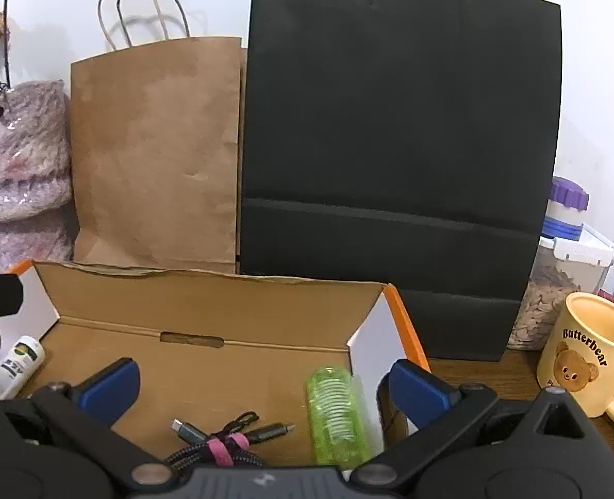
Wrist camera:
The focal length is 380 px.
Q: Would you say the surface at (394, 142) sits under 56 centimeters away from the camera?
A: yes
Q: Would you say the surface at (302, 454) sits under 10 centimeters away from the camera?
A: no
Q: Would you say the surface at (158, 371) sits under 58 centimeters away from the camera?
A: yes
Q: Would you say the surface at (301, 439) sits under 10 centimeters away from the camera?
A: no
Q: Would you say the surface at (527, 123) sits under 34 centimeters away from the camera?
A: yes
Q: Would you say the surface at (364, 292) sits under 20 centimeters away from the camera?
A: no
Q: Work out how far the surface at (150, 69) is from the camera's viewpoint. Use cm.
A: I'd say 31.5 centimeters.
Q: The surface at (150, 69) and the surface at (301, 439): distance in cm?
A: That's roughly 34.3 centimeters.
